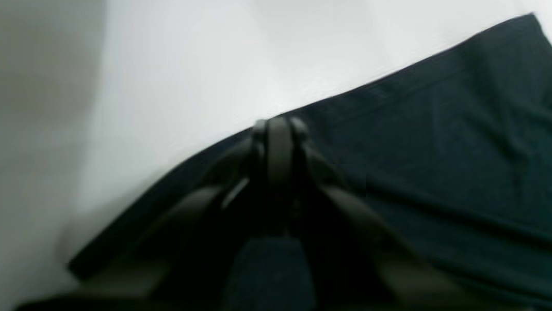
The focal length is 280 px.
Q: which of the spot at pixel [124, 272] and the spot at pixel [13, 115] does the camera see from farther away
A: The spot at pixel [13, 115]
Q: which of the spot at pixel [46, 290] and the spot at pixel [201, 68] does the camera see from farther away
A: The spot at pixel [201, 68]
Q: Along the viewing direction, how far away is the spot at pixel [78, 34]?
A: Roughly 144 mm
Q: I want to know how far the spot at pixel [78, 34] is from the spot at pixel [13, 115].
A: Roughly 52 mm
